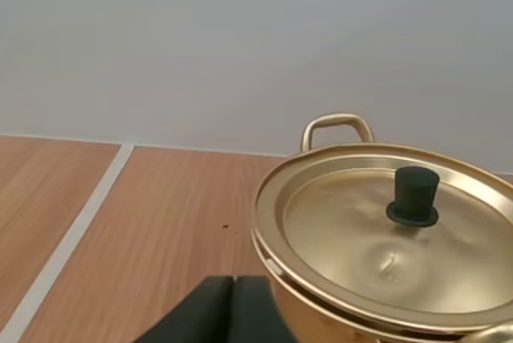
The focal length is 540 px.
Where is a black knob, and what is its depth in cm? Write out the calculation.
Position in the image: (416, 186)
Edge pixels: (412, 225), (414, 167)
Size in pixels = sqrt((414 - 412)^2 + (225 - 167)^2) = 58 px
Actual size: about 3.0 cm
Depth = focal length * actual size / size in pixels = 540 * 3.0 / 58 = 27.9 cm
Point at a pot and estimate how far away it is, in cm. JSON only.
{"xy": [418, 270], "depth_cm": 25.6}
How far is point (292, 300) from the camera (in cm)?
25.5
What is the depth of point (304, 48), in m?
0.453
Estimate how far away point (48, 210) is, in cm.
40.2
